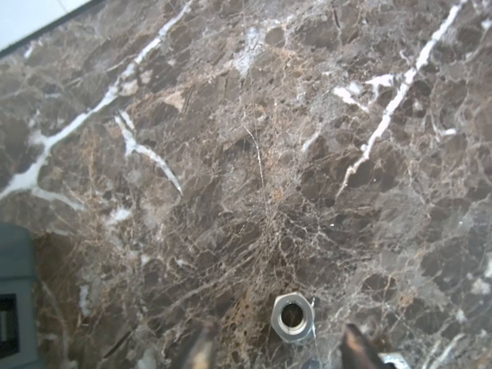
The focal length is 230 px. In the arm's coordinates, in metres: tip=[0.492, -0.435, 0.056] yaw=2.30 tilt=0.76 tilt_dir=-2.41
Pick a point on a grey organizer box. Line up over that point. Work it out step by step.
Grey organizer box: at (3, 279)
Going straight down, the gripper lands at: (277, 321)
Offset right in the picture ≈ -0.134 m
Offset up in the picture ≈ 0.020 m
Picture right, in the arm's axes = (cos(yaw), sin(yaw)) = (cos(2.30), sin(2.30)) = (-0.666, 0.746)
Picture up, in the arm's axes = (-sin(yaw), cos(yaw)) = (-0.746, -0.666)
Move = offset right · picture right + offset up · picture up = -0.134 · (-0.666, 0.746) + 0.020 · (-0.746, -0.666) = (0.074, -0.113) m
Target = tip + move = (0.492, -0.435) + (0.074, -0.113) = (0.566, -0.548) m
Length of the move = √(0.074² + (-0.113)²) = 0.135 m
Lined up before the move (within 0.02 m)? 0.135 ≥ 0.02, so no
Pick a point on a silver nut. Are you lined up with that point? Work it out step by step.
Silver nut: at (294, 331)
Going straight down, the gripper lands at: (277, 321)
Offset right in the picture ≈ 0.009 m
Offset up in the picture ≈ -0.005 m
Picture right, in the arm's axes = (cos(yaw), sin(yaw)) = (cos(2.30), sin(2.30)) = (-0.666, 0.746)
Picture up, in the arm's axes = (-sin(yaw), cos(yaw)) = (-0.746, -0.666)
Move = offset right · picture right + offset up · picture up = 0.009 · (-0.666, 0.746) + (-0.005) · (-0.746, -0.666) = (-0.002, 0.010) m
Target = tip + move = (0.492, -0.435) + (-0.002, 0.010) = (0.490, -0.425) m
Length of the move = √((-0.002)² + 0.010²) = 0.010 m
Lined up (within 0.02 m)? 0.010 < 0.02, so yes
